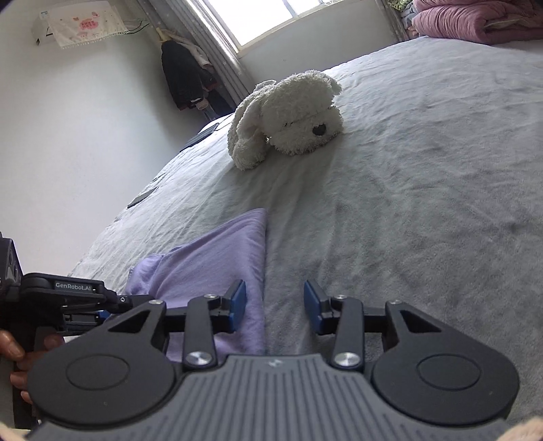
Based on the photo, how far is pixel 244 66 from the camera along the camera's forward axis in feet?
6.923

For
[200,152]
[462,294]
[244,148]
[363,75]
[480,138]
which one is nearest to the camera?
[462,294]

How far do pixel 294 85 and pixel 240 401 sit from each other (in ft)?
1.193

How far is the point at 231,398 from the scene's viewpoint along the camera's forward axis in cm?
4.4

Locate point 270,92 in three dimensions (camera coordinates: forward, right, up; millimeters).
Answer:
(336, -4, 196)

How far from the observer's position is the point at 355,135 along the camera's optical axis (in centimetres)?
31.8

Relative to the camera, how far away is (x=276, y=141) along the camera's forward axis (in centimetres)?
36.8

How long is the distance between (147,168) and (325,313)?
6.795 feet

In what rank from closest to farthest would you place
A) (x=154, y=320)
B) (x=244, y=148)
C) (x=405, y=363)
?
(x=405, y=363) < (x=154, y=320) < (x=244, y=148)

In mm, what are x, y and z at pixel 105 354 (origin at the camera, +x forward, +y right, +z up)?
(50, -44, -34)

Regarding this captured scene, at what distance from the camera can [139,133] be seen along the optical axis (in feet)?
5.855

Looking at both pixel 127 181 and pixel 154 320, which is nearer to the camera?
pixel 154 320

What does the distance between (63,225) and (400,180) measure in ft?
5.780

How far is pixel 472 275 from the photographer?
0.104m

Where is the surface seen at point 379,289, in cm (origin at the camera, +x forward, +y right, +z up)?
(13.6, 6.3, -3.7)

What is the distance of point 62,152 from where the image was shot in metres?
1.218

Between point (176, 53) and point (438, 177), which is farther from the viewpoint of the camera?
point (176, 53)

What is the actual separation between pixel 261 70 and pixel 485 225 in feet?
8.193

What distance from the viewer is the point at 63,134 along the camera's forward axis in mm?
1223

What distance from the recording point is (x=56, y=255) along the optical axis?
1.132 meters

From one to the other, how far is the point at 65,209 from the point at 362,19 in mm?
2679

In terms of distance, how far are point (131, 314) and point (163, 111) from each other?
7.886ft

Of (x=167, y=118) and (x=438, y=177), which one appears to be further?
(x=167, y=118)
